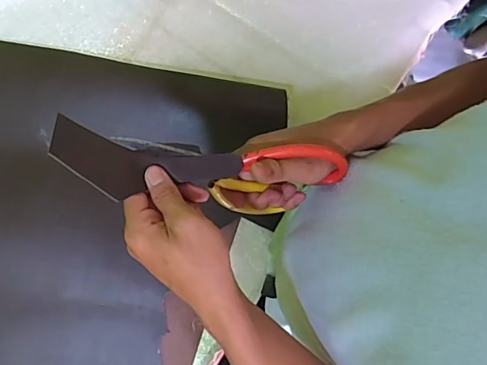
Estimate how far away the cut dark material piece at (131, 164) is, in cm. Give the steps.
Edge pixels: (51, 136), (236, 177)
Physical size ~ 15.3 cm
Apparent size = sqrt((236 - 51)**2 + (177 - 136)**2) = 189 px
Focal length ~ 460 px
Distance from the camera = focal length * physical size / apparent size = 460 * 15.3 / 189 = 37.2 cm
